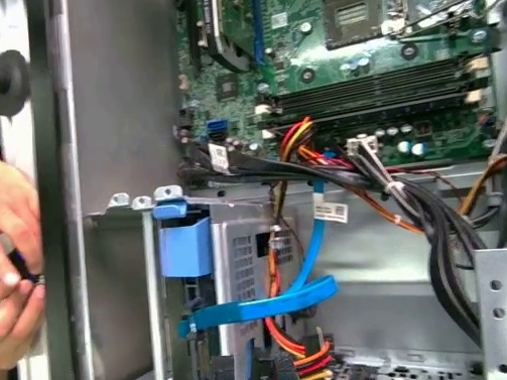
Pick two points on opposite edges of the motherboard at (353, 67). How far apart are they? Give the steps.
Actual size ≈ 24.7 cm
Opposite edges: (179, 67), (490, 67)
Size in the image = 490 − 179 = 311 px
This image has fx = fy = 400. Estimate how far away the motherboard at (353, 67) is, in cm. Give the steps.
Distance = focal length × actual size / size in the image = 400 × 24.7 / 311 = 31.8 cm
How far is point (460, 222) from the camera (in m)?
0.212
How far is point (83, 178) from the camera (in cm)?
24.6
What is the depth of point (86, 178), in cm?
25.1
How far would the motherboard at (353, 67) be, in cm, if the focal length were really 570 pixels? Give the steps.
Distance = focal length × actual size / size in the image = 570 × 24.7 / 311 = 45.3 cm
